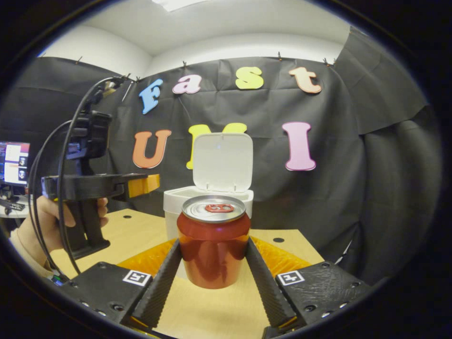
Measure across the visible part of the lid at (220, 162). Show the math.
Actual size ≈ 19.3 cm
Edge pixels: (193, 162), (252, 162)
Size in pixels = 252 - 193 = 59 px
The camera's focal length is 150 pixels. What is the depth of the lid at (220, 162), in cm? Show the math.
Distance from the camera = focal length × actual size / size in pixels = 150 × 19.3 / 59 = 49.1 cm
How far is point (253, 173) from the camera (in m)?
0.775
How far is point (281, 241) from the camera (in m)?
0.580
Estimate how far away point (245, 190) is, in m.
0.465
